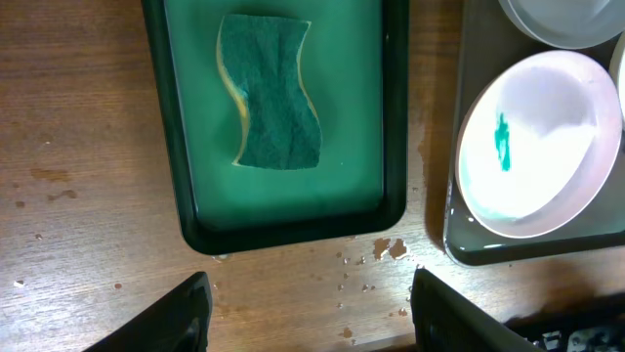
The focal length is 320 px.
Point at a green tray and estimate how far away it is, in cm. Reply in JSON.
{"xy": [250, 208], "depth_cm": 28.8}
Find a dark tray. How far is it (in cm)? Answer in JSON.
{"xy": [213, 242], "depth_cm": 27.1}
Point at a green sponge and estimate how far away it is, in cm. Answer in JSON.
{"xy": [259, 40], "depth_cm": 23.3}
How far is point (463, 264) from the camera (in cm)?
34.4
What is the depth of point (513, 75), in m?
0.304
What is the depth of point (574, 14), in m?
0.306
